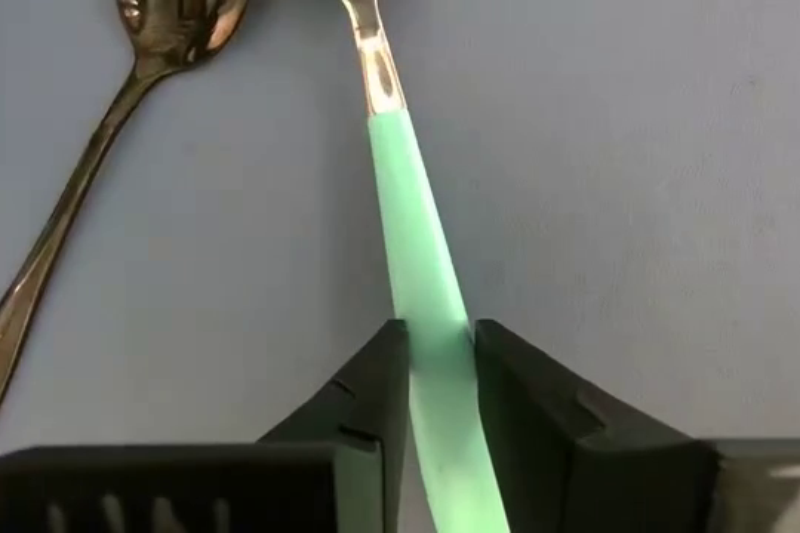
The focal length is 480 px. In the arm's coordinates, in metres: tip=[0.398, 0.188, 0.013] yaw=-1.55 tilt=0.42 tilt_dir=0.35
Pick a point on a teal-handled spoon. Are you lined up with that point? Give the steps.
Teal-handled spoon: pixel (412, 222)
Going straight down, the gripper lands at: (454, 349)
Gap right in the picture ~ -0.009 m
Gap up in the picture ~ 0.028 m
Picture right, in the arm's axes = (cos(yaw), sin(yaw)) = (cos(-1.55), sin(-1.55)) = (0.021, -1.000)
Picture up, in the arm's axes = (-sin(yaw), cos(yaw)) = (1.000, 0.021)
Move = gap right * picture right + gap up * picture up = -0.009 * (0.021, -1.000) + 0.028 * (1.000, 0.021) = (0.028, 0.010) m
Target = tip + move = (0.398, 0.188) + (0.028, 0.010) = (0.426, 0.198) m
Length of the move = sqrt(0.028**2 + 0.010**2) = 0.030 m
Lined up (within 0.02 m)? 0.030 >= 0.02, so no
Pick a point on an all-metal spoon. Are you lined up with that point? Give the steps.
All-metal spoon: pixel (60, 231)
Going straight down, the gripper lands at: (454, 349)
Gap right in the picture ~ -0.102 m
Gap up in the picture ~ 0.028 m
Picture right, in the arm's axes = (cos(yaw), sin(yaw)) = (cos(-1.55), sin(-1.55)) = (0.021, -1.000)
Picture up, in the arm's axes = (-sin(yaw), cos(yaw)) = (1.000, 0.021)
Move = gap right * picture right + gap up * picture up = -0.102 * (0.021, -1.000) + 0.028 * (1.000, 0.021) = (0.026, 0.103) m
Target = tip + move = (0.398, 0.188) + (0.026, 0.103) = (0.424, 0.291) m
Length of the move = sqrt(0.026**2 + 0.103**2) = 0.106 m
Lined up (within 0.02 m)? 0.106 >= 0.02, so no
